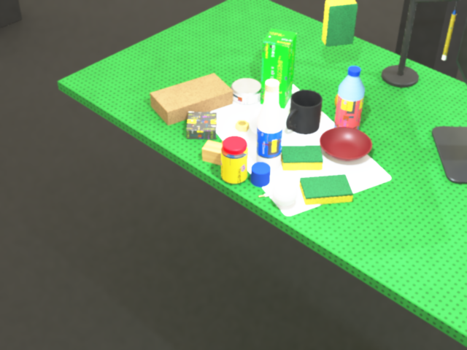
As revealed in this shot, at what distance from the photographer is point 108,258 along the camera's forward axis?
8.538 ft

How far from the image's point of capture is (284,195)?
158.6 cm

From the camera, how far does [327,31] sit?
1.85 meters

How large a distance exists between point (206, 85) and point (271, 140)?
1.142ft

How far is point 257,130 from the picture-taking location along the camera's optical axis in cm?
166.0

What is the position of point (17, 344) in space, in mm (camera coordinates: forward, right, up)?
(2310, -693, -543)

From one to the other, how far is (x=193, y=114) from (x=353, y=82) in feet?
1.35

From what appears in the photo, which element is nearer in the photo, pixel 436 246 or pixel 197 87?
pixel 436 246

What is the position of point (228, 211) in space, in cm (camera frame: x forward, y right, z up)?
(279.9, -2.1, -14.3)

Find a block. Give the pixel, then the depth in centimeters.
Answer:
(211, 152), 171.9 centimeters

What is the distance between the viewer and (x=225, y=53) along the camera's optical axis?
213.4 cm

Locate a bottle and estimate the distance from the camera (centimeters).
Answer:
(270, 127), 163.1 centimeters

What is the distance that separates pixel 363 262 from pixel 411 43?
5.891 feet

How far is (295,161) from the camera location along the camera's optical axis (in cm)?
169.9

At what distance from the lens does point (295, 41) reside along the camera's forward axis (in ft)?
6.08

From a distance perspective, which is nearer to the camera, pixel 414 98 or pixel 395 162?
pixel 395 162

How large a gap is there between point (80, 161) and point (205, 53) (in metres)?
1.10

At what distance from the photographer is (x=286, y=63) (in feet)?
5.99

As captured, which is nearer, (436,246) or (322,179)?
(436,246)
